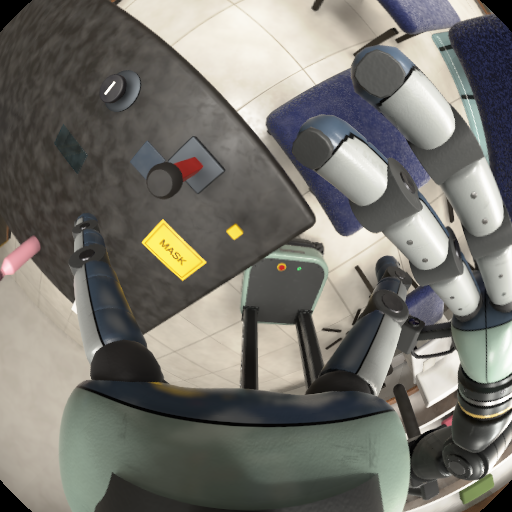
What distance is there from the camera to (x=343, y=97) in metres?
0.42

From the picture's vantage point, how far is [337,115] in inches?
17.88

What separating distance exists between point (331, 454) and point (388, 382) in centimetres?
270.3

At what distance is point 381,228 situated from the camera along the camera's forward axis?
49 mm

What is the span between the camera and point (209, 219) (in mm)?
406

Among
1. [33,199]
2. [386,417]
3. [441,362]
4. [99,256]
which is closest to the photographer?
[386,417]

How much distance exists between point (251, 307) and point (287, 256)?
0.41 m

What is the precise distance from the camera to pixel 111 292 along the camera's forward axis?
0.05m

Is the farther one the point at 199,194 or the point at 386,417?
the point at 199,194

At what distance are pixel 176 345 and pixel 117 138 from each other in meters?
2.10

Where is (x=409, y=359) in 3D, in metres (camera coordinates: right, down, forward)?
(1.317, 0.888, 1.252)

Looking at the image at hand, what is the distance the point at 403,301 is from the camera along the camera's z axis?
0.08 metres

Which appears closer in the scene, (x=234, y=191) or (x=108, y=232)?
(x=234, y=191)

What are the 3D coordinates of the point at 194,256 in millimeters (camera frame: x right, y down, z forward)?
(-139, 1, 449)

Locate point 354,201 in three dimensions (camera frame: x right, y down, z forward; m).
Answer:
(0.026, -0.014, 0.048)

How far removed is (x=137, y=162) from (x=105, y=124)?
0.13 m

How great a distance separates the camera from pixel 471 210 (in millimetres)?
31

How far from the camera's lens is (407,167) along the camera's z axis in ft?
1.70

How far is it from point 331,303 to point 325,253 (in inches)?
20.08

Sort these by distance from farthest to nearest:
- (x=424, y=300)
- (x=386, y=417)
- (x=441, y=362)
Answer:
(x=441, y=362), (x=424, y=300), (x=386, y=417)

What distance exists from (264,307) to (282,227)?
90.5 cm

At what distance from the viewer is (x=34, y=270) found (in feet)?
4.73
